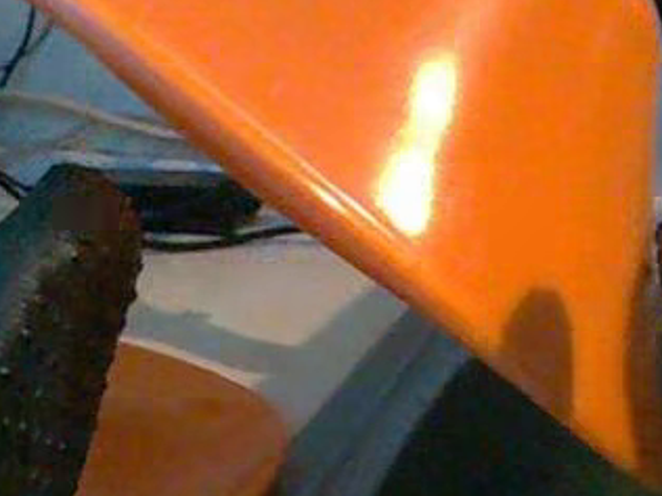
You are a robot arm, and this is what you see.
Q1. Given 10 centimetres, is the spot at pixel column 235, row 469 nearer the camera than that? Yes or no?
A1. No.

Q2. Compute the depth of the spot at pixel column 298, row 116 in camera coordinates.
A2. Roughly 10.6 centimetres.

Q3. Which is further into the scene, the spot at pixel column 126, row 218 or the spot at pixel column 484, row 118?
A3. The spot at pixel column 484, row 118.

